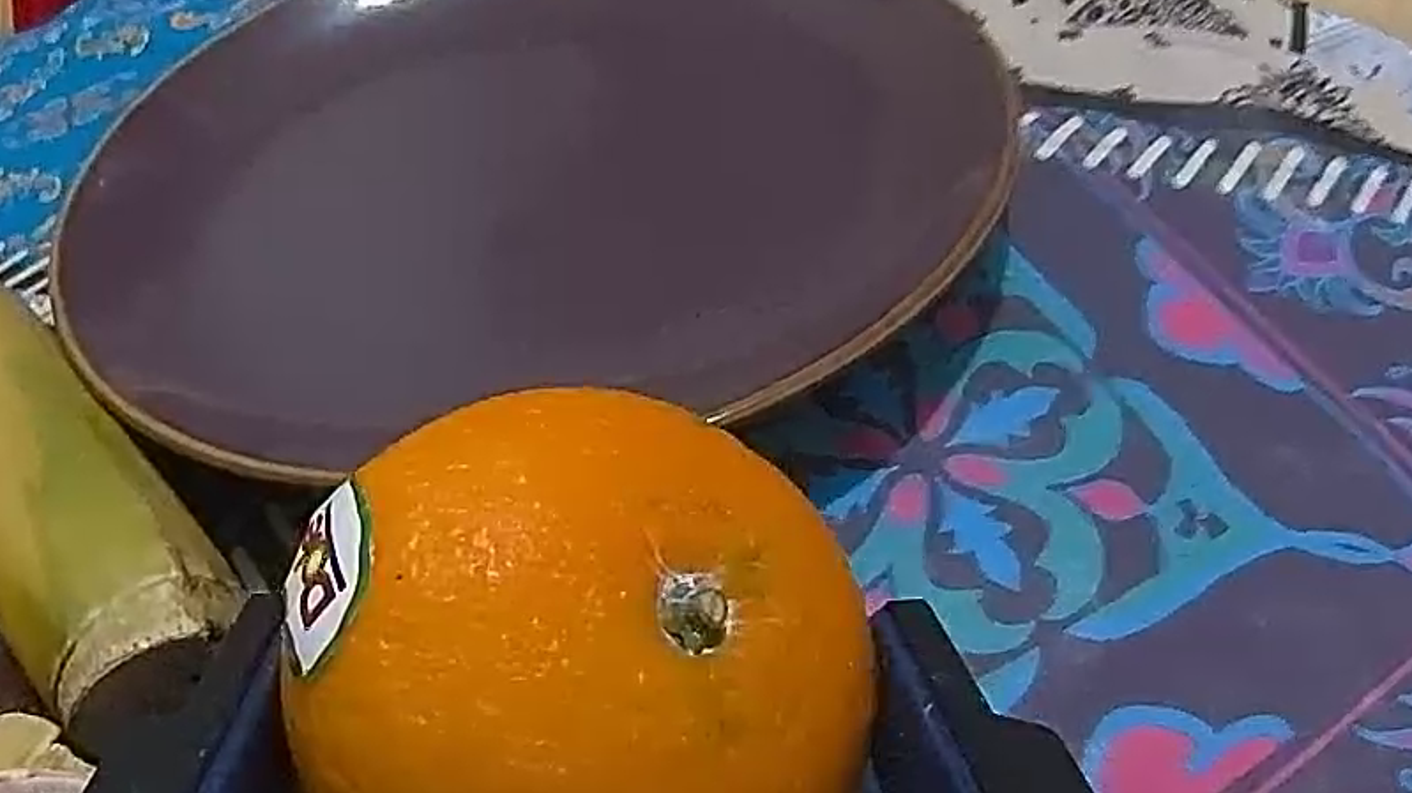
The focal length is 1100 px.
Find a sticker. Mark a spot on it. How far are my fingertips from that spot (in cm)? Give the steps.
Where the fingertips would meet: pixel (589, 659), depth ≈ 12.9 cm
Sticker: pixel (331, 553), depth ≈ 9.6 cm
Forward = object depth - fingertip depth = 9.6 - 12.9 = -3.3 cm
Right of the fingertips ≈ -2.3 cm
Down from the fingertips ≈ -1.9 cm
Total distance = √(forward² + right² + down²) = √((-3.3)² + (-2.3)² + (-1.9)²) = 4.4 cm
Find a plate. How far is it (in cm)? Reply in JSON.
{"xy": [684, 161], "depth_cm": 21.6}
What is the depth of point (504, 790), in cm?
8.4
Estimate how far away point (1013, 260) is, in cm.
19.0
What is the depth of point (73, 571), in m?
0.131
